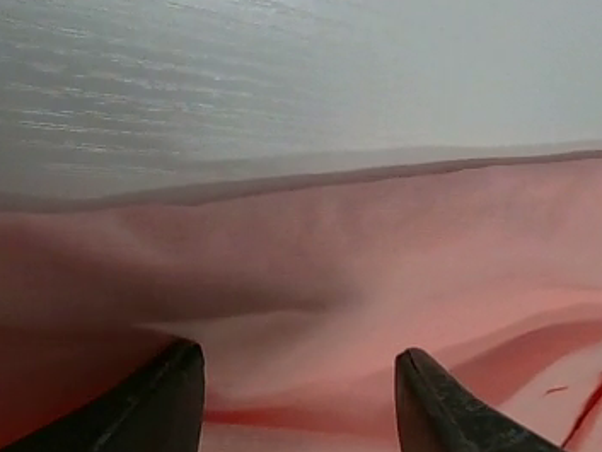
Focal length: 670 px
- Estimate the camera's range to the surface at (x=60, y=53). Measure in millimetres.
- 111 millimetres.
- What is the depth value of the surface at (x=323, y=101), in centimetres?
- 15.0 centimetres.
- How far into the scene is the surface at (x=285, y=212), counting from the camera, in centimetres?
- 15.3 centimetres.
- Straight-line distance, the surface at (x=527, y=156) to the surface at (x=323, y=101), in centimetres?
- 9.4 centimetres.
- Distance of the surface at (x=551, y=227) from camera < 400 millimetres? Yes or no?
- Yes.
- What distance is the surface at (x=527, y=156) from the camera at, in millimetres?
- 215 millimetres.
